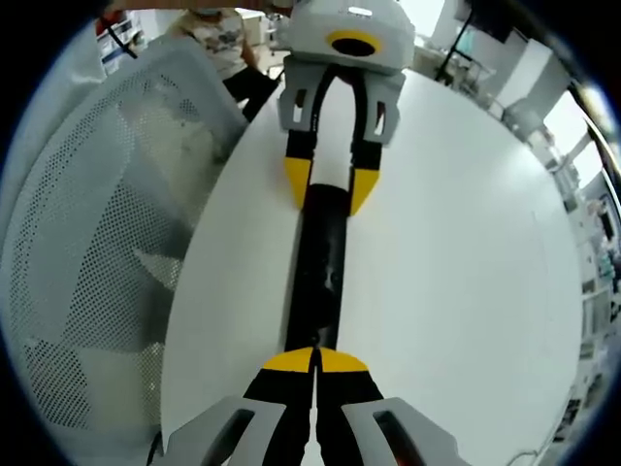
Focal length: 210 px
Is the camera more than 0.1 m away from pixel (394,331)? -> Yes.
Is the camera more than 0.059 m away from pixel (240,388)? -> Yes.
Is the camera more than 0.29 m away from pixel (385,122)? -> No.
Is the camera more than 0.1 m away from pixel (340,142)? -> Yes.
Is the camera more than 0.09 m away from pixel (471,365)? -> Yes.
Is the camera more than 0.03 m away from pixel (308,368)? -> Yes.
